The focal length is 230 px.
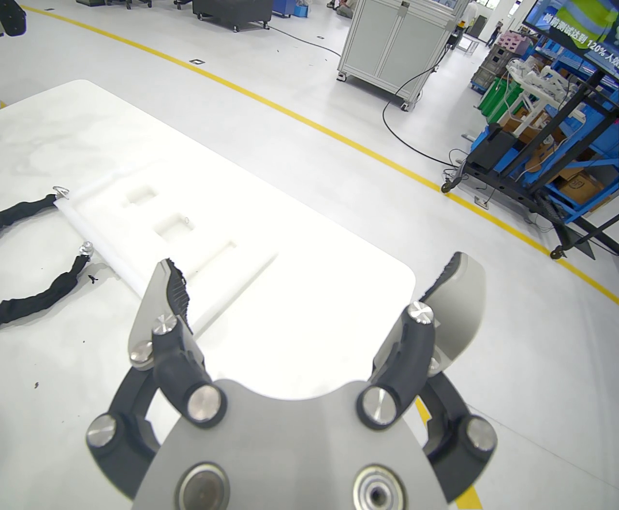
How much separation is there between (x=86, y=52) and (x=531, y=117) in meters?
4.10

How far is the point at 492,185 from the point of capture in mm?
1770

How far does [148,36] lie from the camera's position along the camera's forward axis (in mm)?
2511

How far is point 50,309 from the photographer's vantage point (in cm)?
30.2

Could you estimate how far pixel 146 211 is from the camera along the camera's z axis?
37.4cm

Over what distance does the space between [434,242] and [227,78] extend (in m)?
2.31

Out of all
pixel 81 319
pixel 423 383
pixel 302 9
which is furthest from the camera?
pixel 302 9

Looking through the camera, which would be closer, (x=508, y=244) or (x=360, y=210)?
(x=360, y=210)

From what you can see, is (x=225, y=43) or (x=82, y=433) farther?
(x=225, y=43)

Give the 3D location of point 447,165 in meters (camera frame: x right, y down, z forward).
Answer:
(1.366, -0.756, 2.008)

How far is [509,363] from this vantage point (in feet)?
3.40

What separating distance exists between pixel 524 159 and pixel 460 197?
0.56m

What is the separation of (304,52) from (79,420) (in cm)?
402.2

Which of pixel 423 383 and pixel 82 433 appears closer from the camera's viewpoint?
pixel 423 383

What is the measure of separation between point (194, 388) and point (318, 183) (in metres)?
1.51

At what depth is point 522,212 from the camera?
1850mm

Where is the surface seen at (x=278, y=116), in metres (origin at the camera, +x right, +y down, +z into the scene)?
(-0.154, -1.100, 1.895)

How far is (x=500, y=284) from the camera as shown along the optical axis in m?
1.31

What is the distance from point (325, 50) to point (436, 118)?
1942 mm

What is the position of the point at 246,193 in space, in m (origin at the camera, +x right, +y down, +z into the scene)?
(-0.104, -0.112, 0.474)

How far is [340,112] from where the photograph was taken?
2162 millimetres

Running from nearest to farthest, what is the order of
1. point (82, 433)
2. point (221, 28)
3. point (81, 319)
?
point (82, 433) < point (81, 319) < point (221, 28)

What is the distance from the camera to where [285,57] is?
2.77 metres
